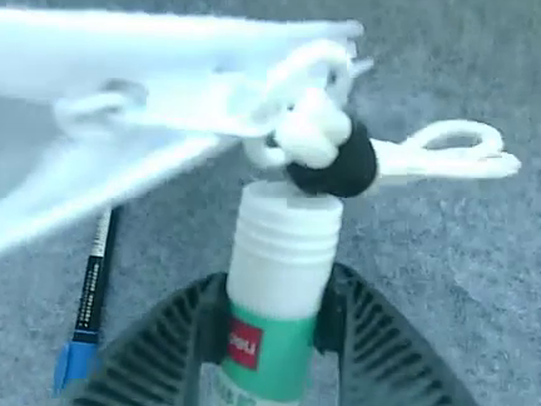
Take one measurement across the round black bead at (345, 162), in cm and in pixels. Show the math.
Actual size ≈ 1.7 cm
Edges: (307, 192), (371, 144)
Apparent size = √((371 − 307)² + (192 − 144)²) = 80 px
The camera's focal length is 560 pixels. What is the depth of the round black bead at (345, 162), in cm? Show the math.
Distance = focal length × actual size / apparent size = 560 × 1.7 / 80 = 11.9 cm
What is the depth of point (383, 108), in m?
0.281
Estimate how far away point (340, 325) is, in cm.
11.4
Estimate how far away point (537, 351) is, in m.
0.236
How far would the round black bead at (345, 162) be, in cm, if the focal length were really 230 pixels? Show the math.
Distance = focal length × actual size / apparent size = 230 × 1.7 / 80 = 4.9 cm
